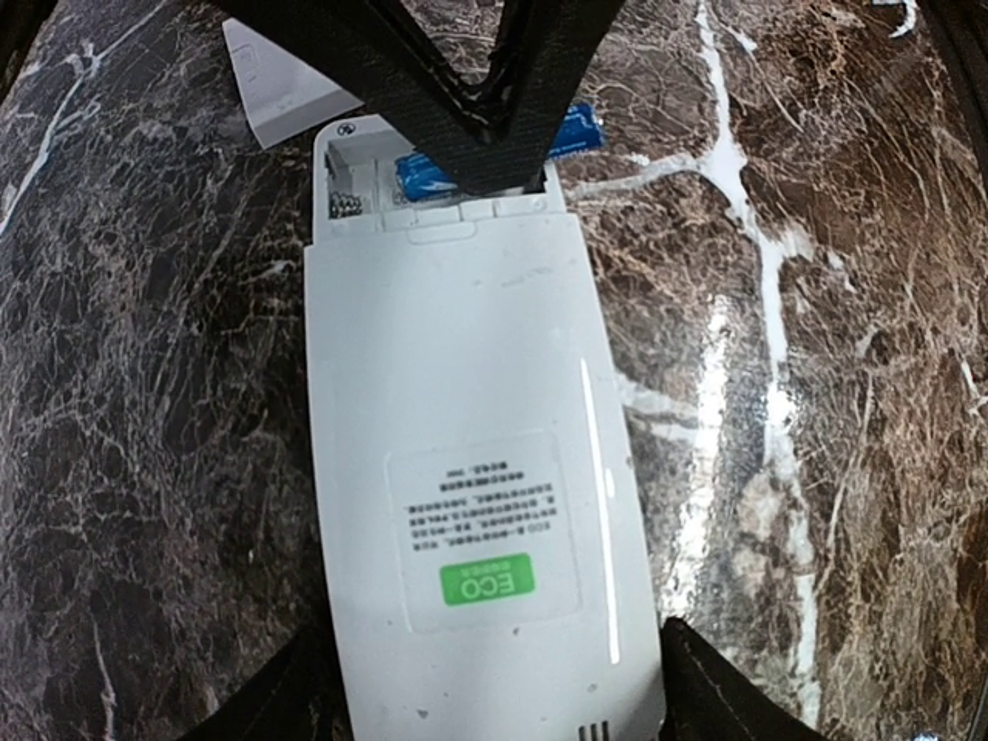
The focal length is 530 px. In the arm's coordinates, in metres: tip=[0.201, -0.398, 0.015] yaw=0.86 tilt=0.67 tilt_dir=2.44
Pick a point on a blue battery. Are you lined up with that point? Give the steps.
Blue battery: at (423, 181)
Going straight down, the gripper lands at: (493, 653)
Gap right in the picture ≈ -0.012 m
Gap up in the picture ≈ 0.091 m
Picture right, in the arm's axes = (cos(yaw), sin(yaw)) = (cos(0.86), sin(0.86)) = (0.652, 0.758)
Picture up, in the arm's axes = (-sin(yaw), cos(yaw)) = (-0.758, 0.652)
Move = gap right × picture right + gap up × picture up = -0.012 × (0.652, 0.758) + 0.091 × (-0.758, 0.652) = (-0.077, 0.050) m
Target = tip + move = (0.201, -0.398) + (-0.077, 0.050) = (0.124, -0.348) m
Length of the move = √((-0.077)² + 0.050²) = 0.092 m
Lined up (within 0.02 m)? 0.092 ≥ 0.02, so no
